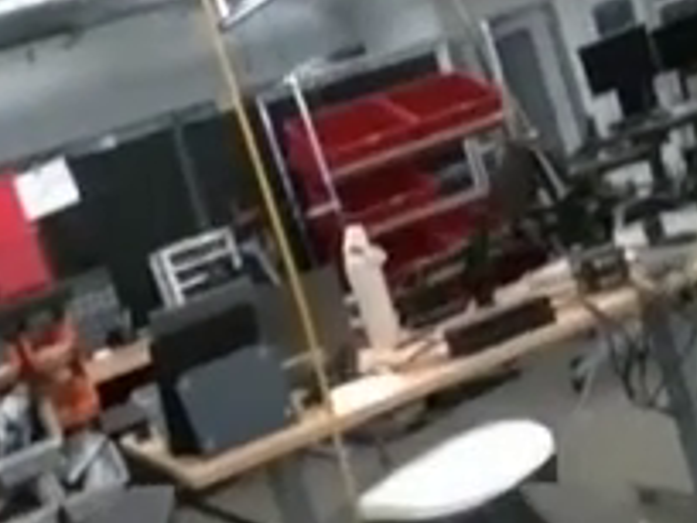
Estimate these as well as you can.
Estimate the distance from the camera to pixel x=380, y=87.
Approximately 5.19 m.
Tell me the distance between the camera and pixel x=56, y=470.
Approximately 2.18 m.
Which has more distance from the camera: pixel x=59, y=367 or pixel x=558, y=199?
Pixel x=558, y=199.
Compute the norm of the vector from pixel x=93, y=220 to pixel x=59, y=367.
Approximately 2.68 m.
Given pixel x=39, y=169 and pixel x=681, y=230, return the one closer to the camera.
Pixel x=681, y=230.
Tell me the distance between the camera and pixel x=93, y=220.
Approximately 4.82 m.
Q: distance between pixel x=681, y=230 and pixel x=558, y=199?
Approximately 0.44 m.
